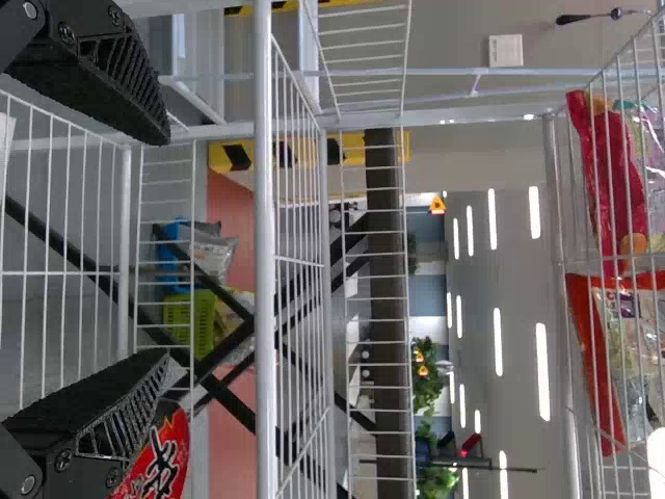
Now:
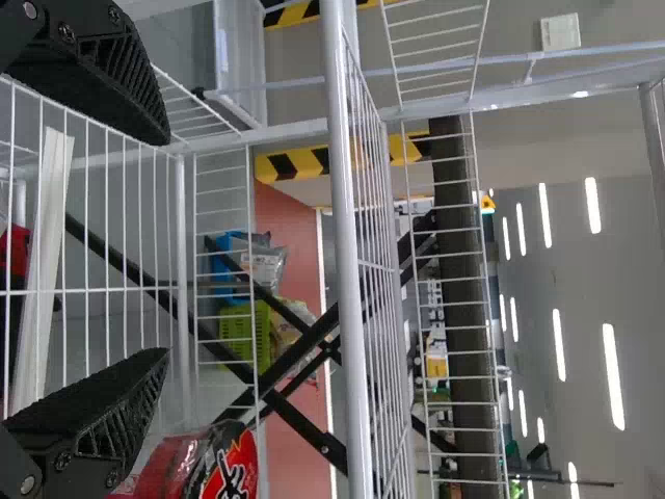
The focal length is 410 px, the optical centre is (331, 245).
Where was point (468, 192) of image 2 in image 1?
[395, 199]
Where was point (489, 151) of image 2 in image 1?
[438, 157]
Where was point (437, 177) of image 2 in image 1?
[369, 183]
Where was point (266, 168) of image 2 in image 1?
[220, 158]
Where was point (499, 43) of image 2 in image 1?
[450, 55]
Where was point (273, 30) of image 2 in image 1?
[235, 18]
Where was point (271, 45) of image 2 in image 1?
[232, 34]
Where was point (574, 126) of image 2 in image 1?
[513, 139]
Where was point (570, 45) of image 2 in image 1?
[514, 63]
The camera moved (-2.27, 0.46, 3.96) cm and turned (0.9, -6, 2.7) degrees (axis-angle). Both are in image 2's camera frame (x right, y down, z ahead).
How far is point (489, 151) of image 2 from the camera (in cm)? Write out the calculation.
In image 1: (438, 157)
Lens distortion: small
Corrected for the turn = (438, 157) rotated by (-0.9, 6, -2.7) degrees = (481, 155)
Shift in x = 481 - 489 = -8 px, too small to triangulate
Depth: about 143.9 cm
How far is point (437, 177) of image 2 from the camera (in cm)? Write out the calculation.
In image 1: (369, 183)
Lens distortion: small
Corrected for the turn = (369, 183) rotated by (-0.9, 6, -2.7) degrees = (410, 186)
Shift in x = 410 - 437 = -27 px
Pixels from centre = 410 - 331 = 79 px
Depth = (focal length * move right - pixels from centre * move ahead) / shift = (410 * (-2.27) - 79 * 3.96) / (-27) = (-930.7 - 312.84) / (-27) = -1243.54 / (-27) = 46.1 cm
